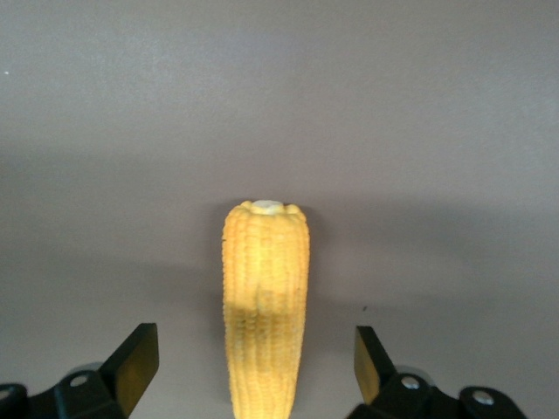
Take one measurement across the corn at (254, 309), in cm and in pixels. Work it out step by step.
Actual size: about 4.7 cm
Edges: (224, 309), (305, 309)
Size in pixels = 305 - 224 = 81 px
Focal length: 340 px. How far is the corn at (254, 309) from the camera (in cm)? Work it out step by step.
Depth = focal length * actual size / size in pixels = 340 * 4.7 / 81 = 19.7 cm
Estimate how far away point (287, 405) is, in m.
0.21
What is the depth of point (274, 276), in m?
0.18
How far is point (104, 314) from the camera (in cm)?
24.3
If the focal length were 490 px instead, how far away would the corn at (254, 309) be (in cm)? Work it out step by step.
Depth = focal length * actual size / size in pixels = 490 * 4.7 / 81 = 28.4 cm
